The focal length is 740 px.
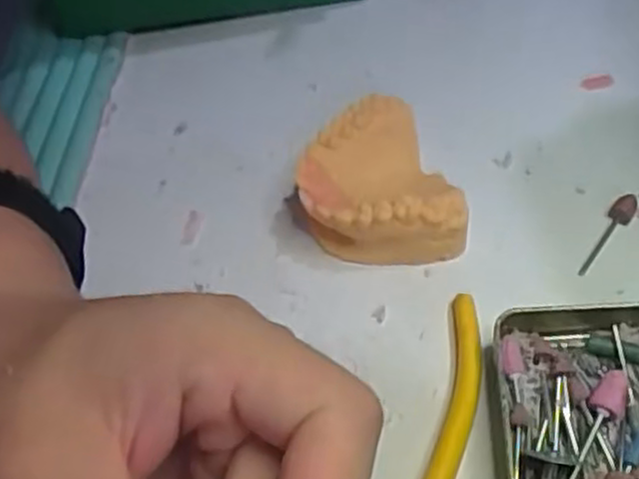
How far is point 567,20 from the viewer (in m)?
0.382

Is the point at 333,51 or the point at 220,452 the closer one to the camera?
the point at 220,452

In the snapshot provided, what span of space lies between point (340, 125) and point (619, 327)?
0.139 meters

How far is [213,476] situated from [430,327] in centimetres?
12.7

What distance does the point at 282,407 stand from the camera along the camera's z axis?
6.15 inches

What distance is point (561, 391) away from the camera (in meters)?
0.255

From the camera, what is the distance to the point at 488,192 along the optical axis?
1.069 ft

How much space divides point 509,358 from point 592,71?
173 millimetres

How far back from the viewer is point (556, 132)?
33.8 centimetres

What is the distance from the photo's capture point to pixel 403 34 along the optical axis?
15.32 inches

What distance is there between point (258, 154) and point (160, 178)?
0.044m

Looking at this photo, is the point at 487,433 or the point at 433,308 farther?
the point at 433,308

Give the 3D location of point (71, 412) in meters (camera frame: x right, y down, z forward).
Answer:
(-0.052, 0.037, 0.168)

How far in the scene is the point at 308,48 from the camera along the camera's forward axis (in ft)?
1.283

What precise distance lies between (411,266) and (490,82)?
0.116m

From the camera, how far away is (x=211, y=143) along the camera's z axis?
35.6 cm

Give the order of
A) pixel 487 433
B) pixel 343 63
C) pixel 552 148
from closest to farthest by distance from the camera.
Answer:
pixel 487 433 → pixel 552 148 → pixel 343 63

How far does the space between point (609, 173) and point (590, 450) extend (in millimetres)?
134

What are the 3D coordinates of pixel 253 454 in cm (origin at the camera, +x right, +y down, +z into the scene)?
(-1.5, 4.9, 17.0)

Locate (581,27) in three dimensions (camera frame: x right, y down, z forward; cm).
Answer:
(13.7, -11.1, 37.8)

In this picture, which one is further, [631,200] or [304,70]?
[304,70]

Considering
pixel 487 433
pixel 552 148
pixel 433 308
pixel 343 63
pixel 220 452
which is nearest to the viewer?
pixel 220 452

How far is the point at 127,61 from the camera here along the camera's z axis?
1.296 ft
